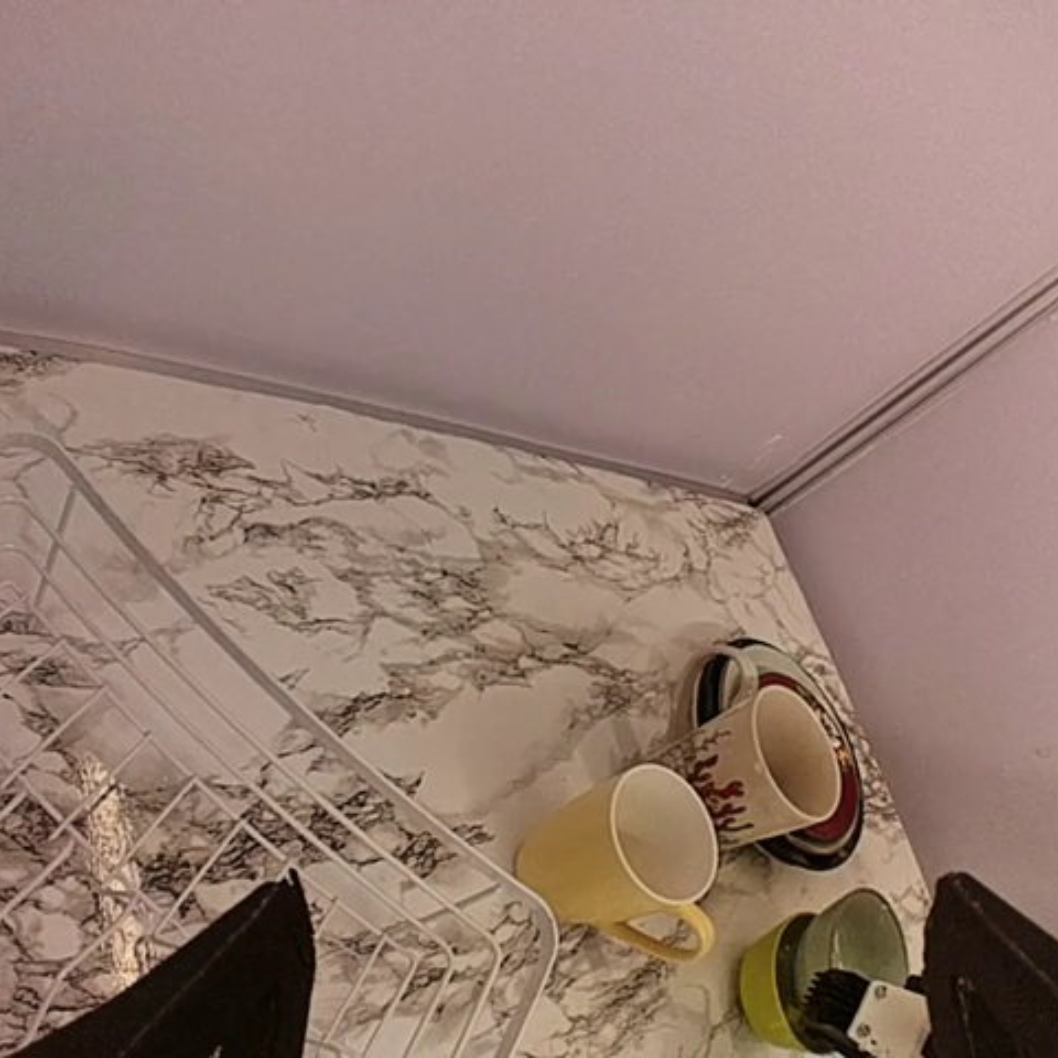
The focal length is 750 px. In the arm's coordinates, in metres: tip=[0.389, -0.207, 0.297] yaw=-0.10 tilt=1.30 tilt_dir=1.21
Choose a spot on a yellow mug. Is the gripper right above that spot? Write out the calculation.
Yellow mug: pixel (591, 843)
Going straight down, the gripper lands at: (178, 1003)
Gap right in the picture: about 0.168 m
Gap up in the picture: about 0.114 m
Picture right, in the arm's axes = (cos(yaw), sin(yaw)) = (cos(-0.10), sin(-0.10)) = (0.995, -0.100)
Picture up, in the arm's axes = (-sin(yaw), cos(yaw)) = (0.100, 0.995)
Move = gap right * picture right + gap up * picture up = 0.168 * (0.995, -0.100) + 0.114 * (0.100, 0.995) = (0.179, 0.097) m
New position = tip + move = (0.389, -0.207) + (0.179, 0.097) = (0.568, -0.110) m
Distance to move = sqrt(0.179^2 + 0.097^2) = 0.204 m
Lined up (within 0.02 m)? 0.204 >= 0.02, so no
